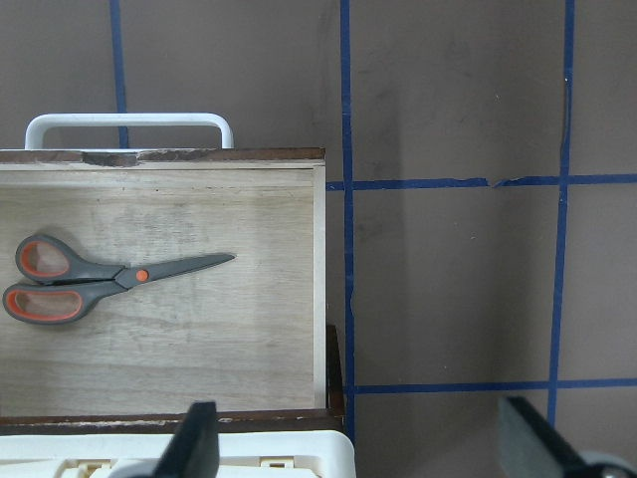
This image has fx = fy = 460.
<question>Find the distance between the spot at (497, 200) and the camera.</question>
<answer>507 mm</answer>
<question>What's the depth of the spot at (239, 241) in this frame?</question>
<answer>391 mm</answer>
<question>Depth to the spot at (227, 26), please.</question>
<answer>484 mm</answer>
<question>Kindly provide the distance between the spot at (239, 241) and the spot at (368, 393).</question>
<answer>263 mm</answer>
